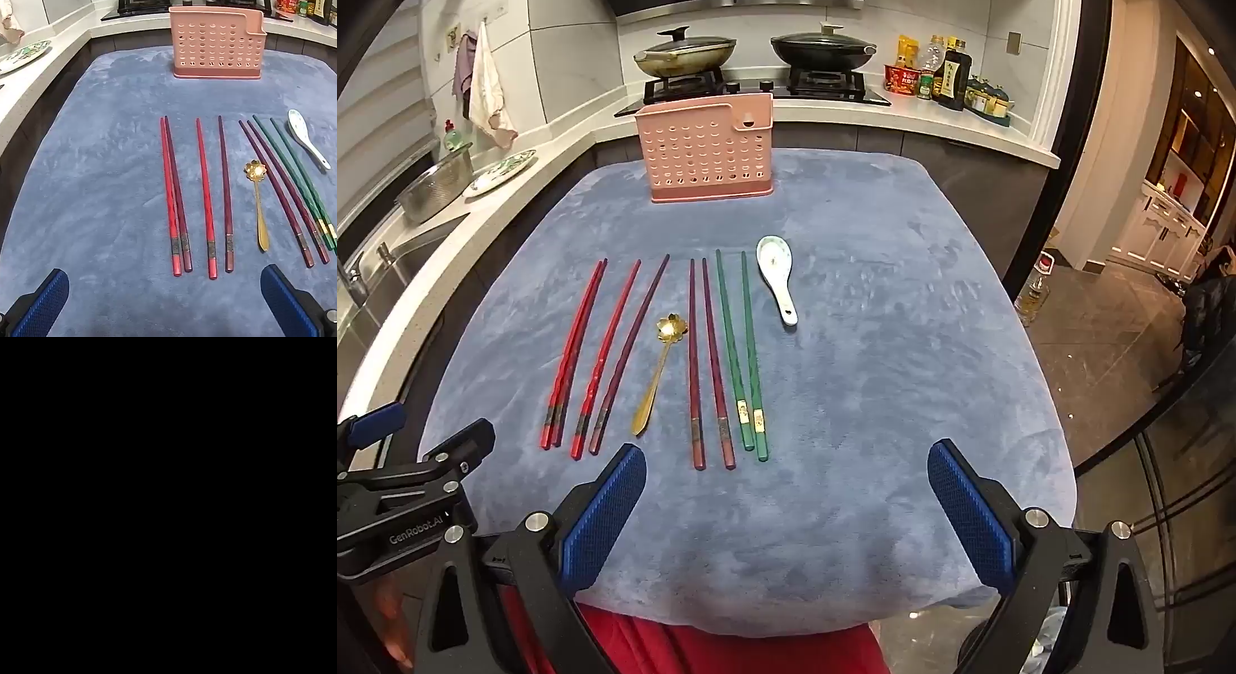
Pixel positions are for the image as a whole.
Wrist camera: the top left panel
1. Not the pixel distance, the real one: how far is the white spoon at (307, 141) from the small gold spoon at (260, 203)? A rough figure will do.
6 in.
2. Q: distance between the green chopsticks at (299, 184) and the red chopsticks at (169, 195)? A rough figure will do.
7 in.
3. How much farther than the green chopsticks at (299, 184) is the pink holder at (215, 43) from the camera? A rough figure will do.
5 in.
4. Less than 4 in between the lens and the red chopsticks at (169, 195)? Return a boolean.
False
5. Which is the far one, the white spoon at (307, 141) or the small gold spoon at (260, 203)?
The white spoon.
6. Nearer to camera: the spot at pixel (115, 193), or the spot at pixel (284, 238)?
The spot at pixel (284, 238).
